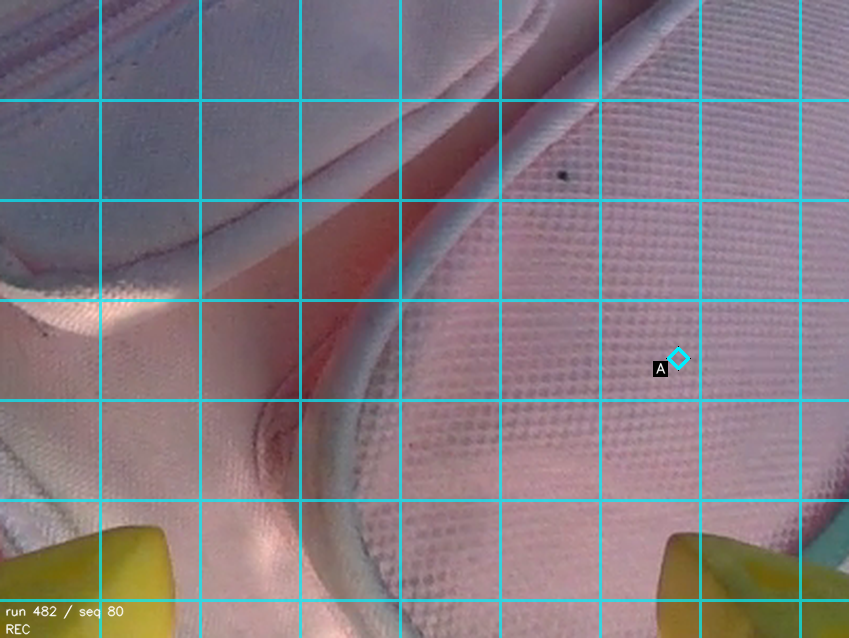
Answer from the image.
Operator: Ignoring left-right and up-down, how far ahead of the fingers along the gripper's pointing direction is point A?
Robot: Roughly 2.2 inches ahead of the tips.
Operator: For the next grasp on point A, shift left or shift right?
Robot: Going by the photo, right.
